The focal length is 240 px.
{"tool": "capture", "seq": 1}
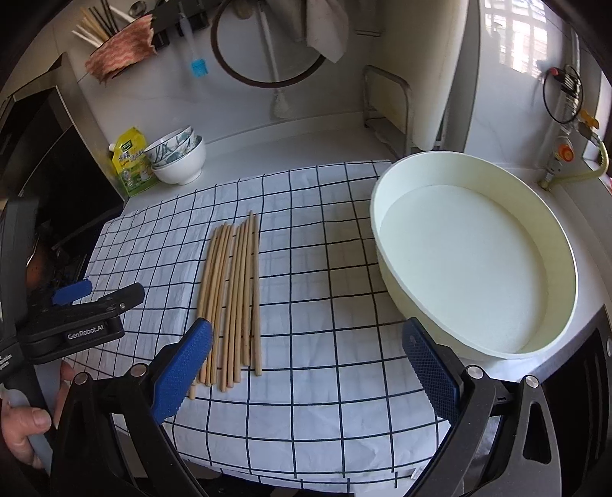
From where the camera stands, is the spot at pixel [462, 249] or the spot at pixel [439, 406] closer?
spot at pixel [439, 406]
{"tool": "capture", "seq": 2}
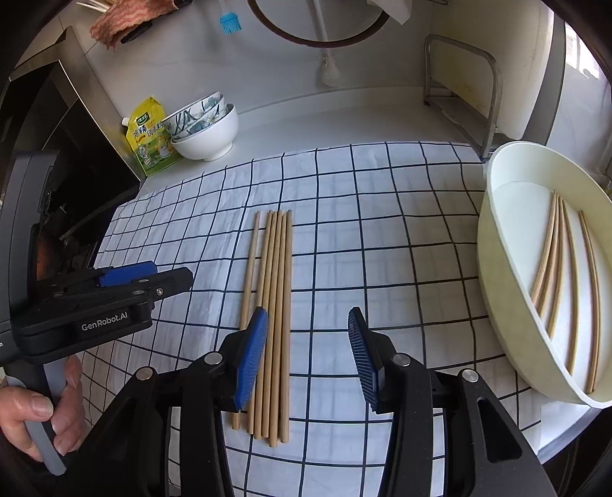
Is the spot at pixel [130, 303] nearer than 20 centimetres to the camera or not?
yes
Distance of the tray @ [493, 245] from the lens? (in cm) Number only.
13
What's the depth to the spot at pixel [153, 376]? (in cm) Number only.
6
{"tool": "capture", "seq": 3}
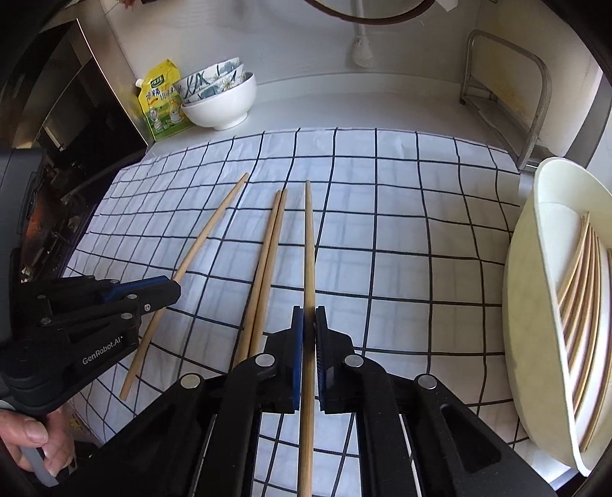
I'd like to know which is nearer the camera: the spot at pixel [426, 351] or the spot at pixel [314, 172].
spot at pixel [426, 351]
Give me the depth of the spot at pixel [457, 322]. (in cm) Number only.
14
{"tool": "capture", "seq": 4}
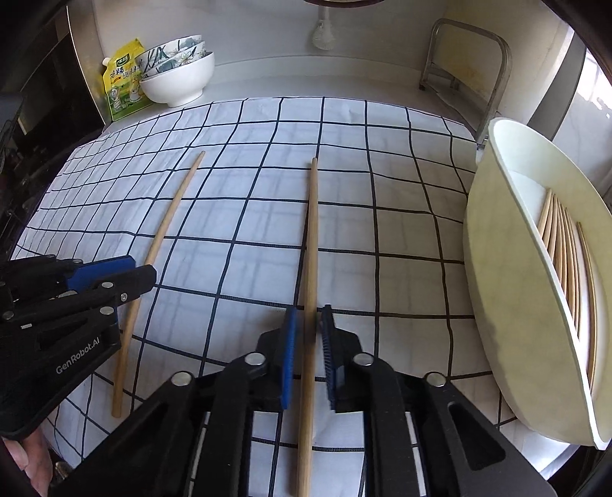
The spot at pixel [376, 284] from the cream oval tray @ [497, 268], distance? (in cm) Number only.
7
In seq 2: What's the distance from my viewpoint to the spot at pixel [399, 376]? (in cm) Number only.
7
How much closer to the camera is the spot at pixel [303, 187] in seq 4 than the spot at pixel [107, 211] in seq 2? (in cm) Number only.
27
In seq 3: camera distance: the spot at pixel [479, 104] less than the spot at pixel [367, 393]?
no
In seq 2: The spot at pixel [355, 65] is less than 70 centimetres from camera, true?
yes
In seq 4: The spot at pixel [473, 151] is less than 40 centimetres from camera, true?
yes
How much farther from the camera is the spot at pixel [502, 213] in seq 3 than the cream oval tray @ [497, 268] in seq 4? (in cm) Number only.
9
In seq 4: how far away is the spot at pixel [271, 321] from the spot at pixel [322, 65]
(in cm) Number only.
43
